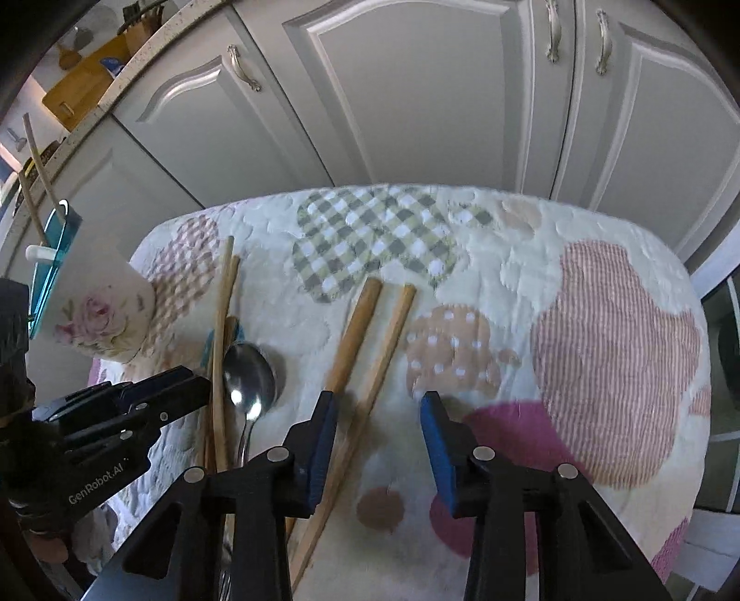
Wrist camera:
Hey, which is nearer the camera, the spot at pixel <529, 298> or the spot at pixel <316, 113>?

The spot at pixel <529, 298>

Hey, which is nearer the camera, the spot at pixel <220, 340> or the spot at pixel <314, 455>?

The spot at pixel <314, 455>

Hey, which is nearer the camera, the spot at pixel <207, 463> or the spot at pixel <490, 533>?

The spot at pixel <490, 533>

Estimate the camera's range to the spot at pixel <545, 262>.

Approximately 0.128m

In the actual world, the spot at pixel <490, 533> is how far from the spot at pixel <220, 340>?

Approximately 0.169m

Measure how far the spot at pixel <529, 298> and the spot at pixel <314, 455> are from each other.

Approximately 0.118m

